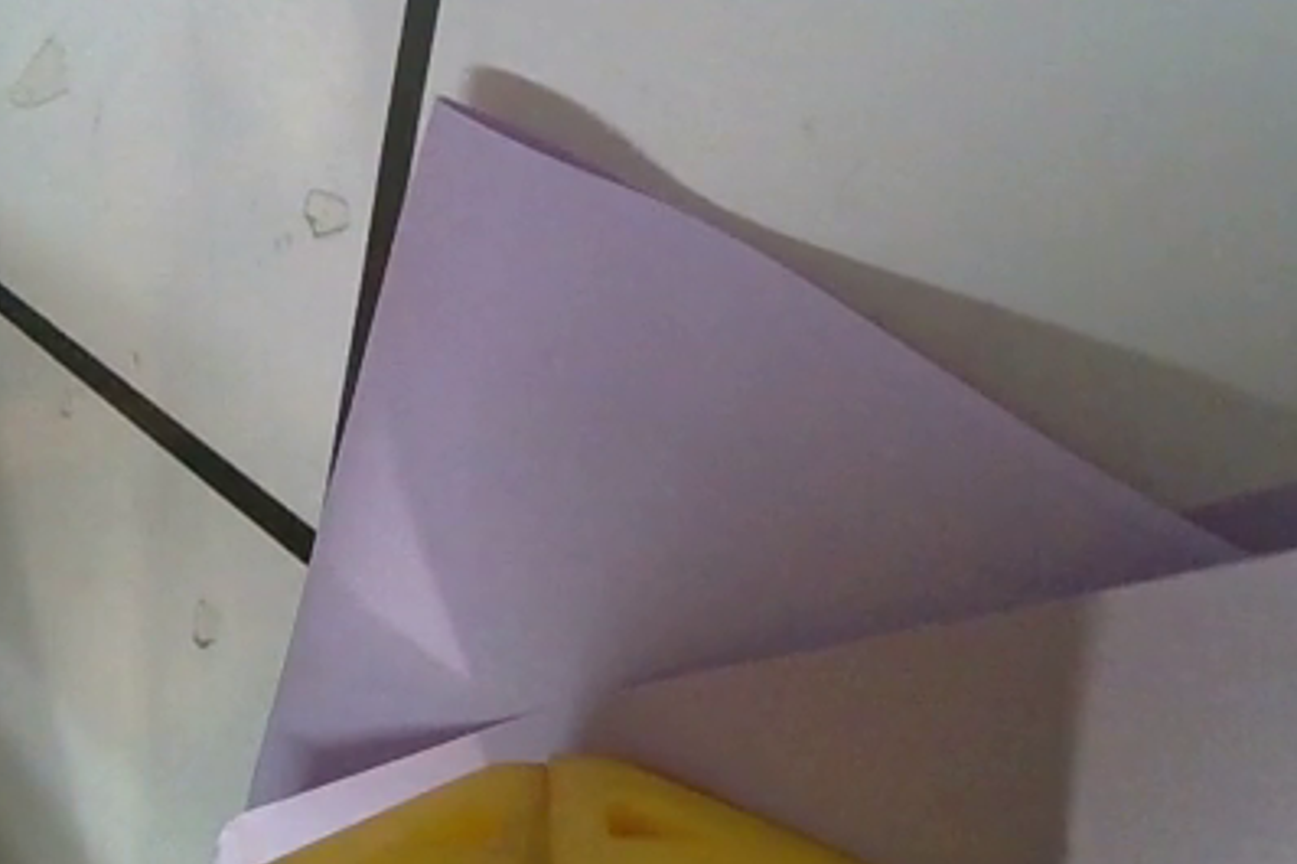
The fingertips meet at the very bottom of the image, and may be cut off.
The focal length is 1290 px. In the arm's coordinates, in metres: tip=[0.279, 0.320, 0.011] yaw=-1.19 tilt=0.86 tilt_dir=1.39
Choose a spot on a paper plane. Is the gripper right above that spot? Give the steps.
Paper plane: pixel (685, 506)
Going straight down, the gripper lands at: (589, 813)
Gap right in the picture ≈ 0.010 m
Gap up in the picture ≈ 0.025 m
Picture right, in the arm's axes = (cos(yaw), sin(yaw)) = (cos(-1.19), sin(-1.19)) = (0.372, -0.928)
Picture up, in the arm's axes = (-sin(yaw), cos(yaw)) = (0.928, 0.372)
Move = gap right × picture right + gap up × picture up = 0.010 × (0.372, -0.928) + 0.025 × (0.928, 0.372) = (0.027, 0.000) m
New position = tip + move = (0.279, 0.320) + (0.027, 0.000) = (0.306, 0.320) m
Distance to move = √(0.027² + 0.000²) = 0.027 m
Lined up (within 0.02 m)? 0.027 ≥ 0.02, so no
